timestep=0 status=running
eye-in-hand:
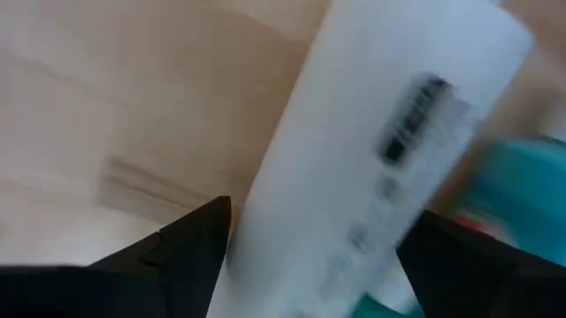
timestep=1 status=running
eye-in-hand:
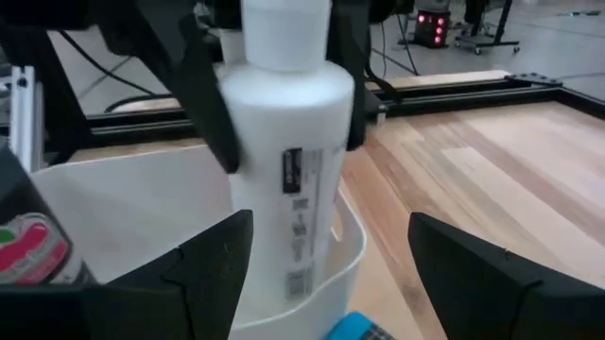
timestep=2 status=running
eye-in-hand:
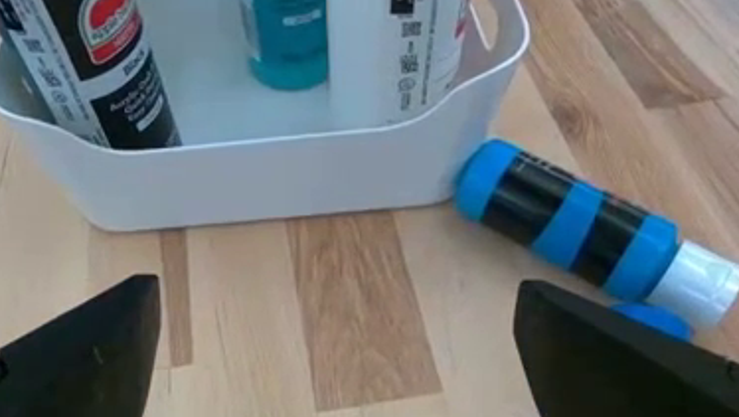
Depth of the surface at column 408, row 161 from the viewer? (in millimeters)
250

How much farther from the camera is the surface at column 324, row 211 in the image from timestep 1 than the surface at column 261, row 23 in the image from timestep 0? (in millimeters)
37

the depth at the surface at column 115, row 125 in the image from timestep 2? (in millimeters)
232

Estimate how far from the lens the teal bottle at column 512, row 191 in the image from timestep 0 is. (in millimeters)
103

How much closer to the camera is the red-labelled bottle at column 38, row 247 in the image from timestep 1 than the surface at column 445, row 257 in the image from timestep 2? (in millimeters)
150

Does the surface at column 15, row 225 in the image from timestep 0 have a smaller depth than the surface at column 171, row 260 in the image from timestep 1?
no

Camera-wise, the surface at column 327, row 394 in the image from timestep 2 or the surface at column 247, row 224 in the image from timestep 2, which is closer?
surface at column 327, row 394 in the image from timestep 2

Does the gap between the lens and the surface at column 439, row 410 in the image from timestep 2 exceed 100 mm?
yes

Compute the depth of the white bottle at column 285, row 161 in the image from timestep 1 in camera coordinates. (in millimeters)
105

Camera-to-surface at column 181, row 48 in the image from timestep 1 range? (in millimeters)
100

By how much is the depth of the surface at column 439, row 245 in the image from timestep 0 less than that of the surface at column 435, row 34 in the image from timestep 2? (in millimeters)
133

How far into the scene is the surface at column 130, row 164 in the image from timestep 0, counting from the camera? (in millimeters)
105

